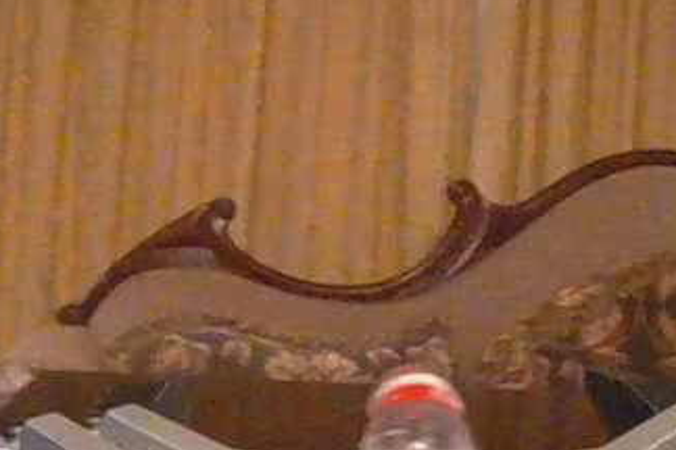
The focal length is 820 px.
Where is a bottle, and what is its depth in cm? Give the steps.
Pixel: (414, 415)
Endpoints: (366, 410), (466, 410)
Apparent span = 466 - 366 = 100 px
Real span ≈ 6.0 cm
Distance from the camera = focal length * real span / apparent span = 820 * 6.0 / 100 = 49.2 cm
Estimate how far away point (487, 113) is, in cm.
245.1
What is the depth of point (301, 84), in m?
2.394
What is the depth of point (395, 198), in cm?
244.9
